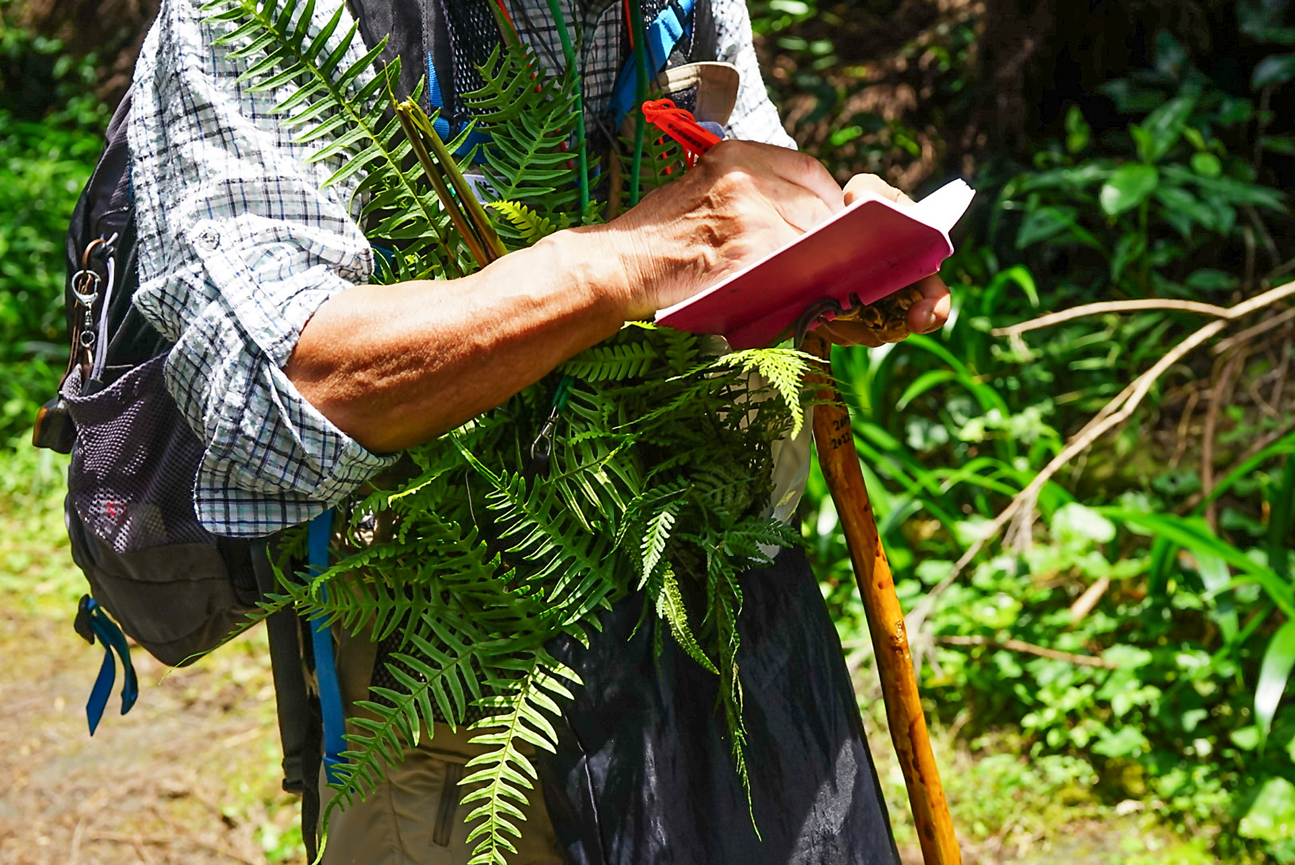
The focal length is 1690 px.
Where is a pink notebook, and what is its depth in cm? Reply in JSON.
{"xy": [827, 268], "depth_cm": 86.8}
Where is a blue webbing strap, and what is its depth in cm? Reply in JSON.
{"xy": [326, 650], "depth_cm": 96.4}
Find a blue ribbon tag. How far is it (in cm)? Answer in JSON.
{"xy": [108, 669], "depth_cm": 113.7}
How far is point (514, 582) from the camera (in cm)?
90.9
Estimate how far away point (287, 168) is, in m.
0.858
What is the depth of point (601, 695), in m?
0.902
